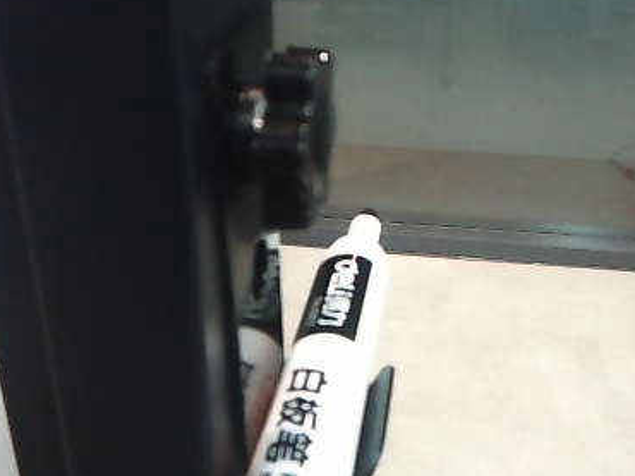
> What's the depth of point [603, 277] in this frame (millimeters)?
Approximately 1877 mm.
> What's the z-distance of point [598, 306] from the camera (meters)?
Approximately 1.768 m.
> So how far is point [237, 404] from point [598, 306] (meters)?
Approximately 1.793 m.
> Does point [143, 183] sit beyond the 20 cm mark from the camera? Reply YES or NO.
NO.
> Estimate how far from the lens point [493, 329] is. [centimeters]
Approximately 166.7 cm.
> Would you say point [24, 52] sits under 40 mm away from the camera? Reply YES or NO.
NO.
